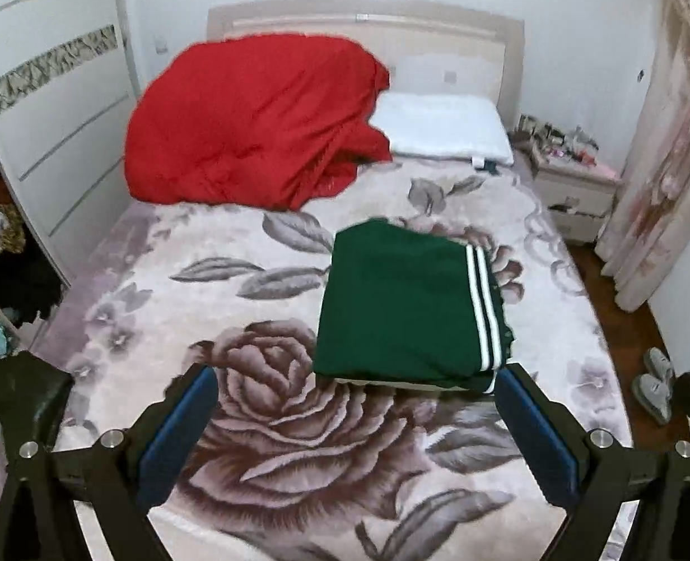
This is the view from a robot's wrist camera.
Q: What is the depth value of the bunched red quilt at <251, 121>?
A: It's about 35.4in away.
Q: Which is closest to the camera between the headboard at <368, 25> and the bed at <251, 446>?
A: Pretty sure it's the bed.
Q: How far from the camera would you say the white pillow at <446, 133> is?
A: It's roughly 43.2in from the lens.
Q: If you stretched a string from the headboard at <368, 25> straight to the white pillow at <446, 133>, how long would it be?
A: Close to 21.6in.
